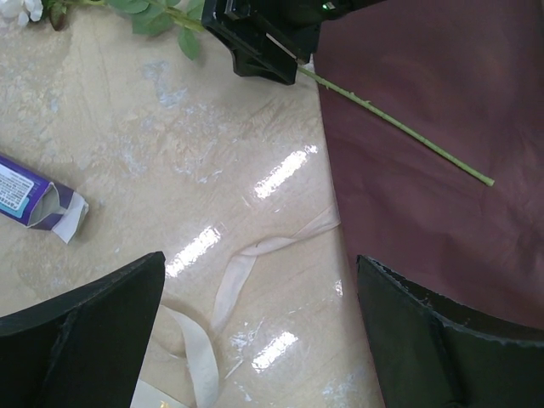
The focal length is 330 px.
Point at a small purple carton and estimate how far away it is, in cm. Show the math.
Location: (40, 203)
Edges: (24, 224), (45, 179)
Size in the image = √((45 − 24)² + (224 − 179)²) = 50 px
Real size ≈ 4.5 cm
Depth = focal length × real size ÷ size in the image = 330 × 4.5 ÷ 50 = 29.7 cm
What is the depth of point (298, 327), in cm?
34.2
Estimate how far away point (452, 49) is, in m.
0.370
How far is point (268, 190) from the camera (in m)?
0.352
